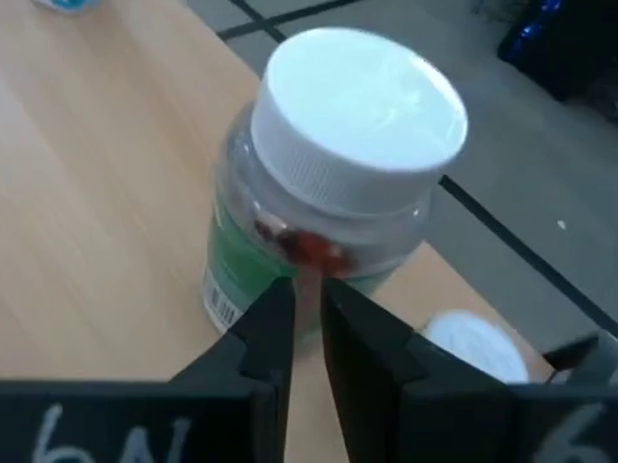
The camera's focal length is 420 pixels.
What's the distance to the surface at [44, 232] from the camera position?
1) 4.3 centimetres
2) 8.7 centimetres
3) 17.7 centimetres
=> 3
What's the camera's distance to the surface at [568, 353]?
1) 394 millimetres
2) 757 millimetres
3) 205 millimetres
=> 3
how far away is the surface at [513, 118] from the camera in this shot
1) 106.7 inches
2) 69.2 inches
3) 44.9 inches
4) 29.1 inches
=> 2
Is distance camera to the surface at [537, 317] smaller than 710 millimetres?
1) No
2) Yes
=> 1
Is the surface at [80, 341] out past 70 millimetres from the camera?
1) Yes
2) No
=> 1
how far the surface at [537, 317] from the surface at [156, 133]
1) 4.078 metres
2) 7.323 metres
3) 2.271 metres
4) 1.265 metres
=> 4
